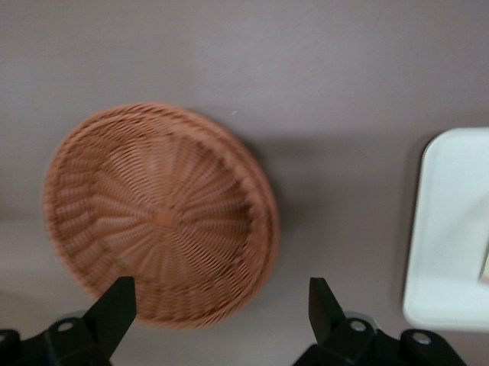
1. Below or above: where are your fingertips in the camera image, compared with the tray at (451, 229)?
below
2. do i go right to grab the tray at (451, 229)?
yes
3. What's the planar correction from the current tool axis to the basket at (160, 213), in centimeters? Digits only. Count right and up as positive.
-10.2, -2.3
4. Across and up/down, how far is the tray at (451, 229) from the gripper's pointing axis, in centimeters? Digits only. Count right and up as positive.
27.1, -3.5
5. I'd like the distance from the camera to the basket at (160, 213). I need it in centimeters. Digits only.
39.7
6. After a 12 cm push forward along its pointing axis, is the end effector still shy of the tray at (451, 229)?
yes
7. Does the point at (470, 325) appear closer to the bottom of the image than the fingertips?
yes
